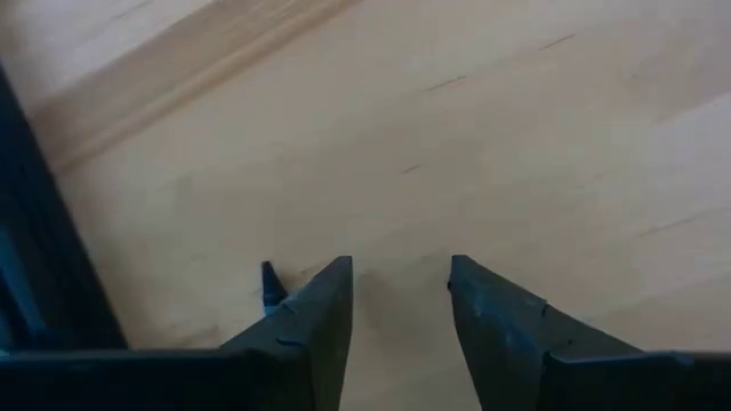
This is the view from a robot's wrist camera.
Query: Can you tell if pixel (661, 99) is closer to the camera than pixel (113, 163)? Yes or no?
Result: yes
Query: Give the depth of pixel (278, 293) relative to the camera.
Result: 5 in
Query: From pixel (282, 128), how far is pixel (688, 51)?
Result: 5 in
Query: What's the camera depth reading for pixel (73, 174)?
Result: 5 in
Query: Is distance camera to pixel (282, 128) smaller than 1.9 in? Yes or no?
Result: no
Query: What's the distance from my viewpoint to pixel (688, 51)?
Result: 4 in
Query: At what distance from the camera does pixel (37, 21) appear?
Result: 5 in
